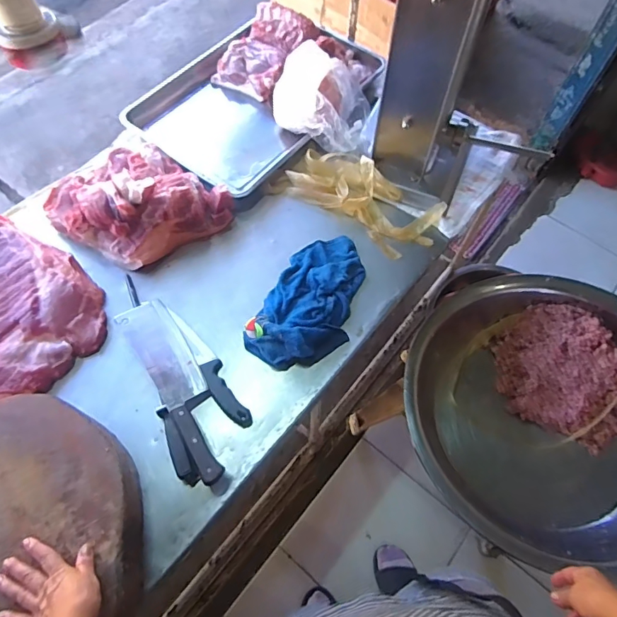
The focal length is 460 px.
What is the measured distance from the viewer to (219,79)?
1.14 metres

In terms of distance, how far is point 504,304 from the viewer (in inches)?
43.69

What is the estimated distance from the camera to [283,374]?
2.741ft

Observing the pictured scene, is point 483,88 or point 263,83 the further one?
point 483,88

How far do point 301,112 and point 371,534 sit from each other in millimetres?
1146

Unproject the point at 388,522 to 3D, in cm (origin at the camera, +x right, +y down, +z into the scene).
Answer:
(23.1, 62.1, 132.4)

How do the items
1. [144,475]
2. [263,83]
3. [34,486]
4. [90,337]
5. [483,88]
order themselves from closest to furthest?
[34,486] < [144,475] < [90,337] < [263,83] < [483,88]

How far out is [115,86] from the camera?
2.22 meters

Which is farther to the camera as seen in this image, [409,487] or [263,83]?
[409,487]

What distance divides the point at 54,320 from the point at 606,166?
2.10 meters

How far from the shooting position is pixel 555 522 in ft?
3.06

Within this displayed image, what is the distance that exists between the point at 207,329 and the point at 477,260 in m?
1.29

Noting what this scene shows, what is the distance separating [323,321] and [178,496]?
0.38 m

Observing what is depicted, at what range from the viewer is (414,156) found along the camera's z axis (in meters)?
0.98

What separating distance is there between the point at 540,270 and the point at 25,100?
236.2cm

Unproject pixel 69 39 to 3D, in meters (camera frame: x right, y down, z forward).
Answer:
(-0.334, -0.377, 0.638)

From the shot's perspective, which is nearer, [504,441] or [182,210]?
[182,210]

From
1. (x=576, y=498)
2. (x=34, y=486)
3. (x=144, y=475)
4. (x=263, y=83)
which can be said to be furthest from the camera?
(x=263, y=83)

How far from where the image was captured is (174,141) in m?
1.70

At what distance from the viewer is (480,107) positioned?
2.06 m

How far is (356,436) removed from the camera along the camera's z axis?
1.43m

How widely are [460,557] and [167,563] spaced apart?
91.8 centimetres

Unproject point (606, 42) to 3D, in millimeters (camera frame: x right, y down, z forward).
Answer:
(944, -841, 1445)
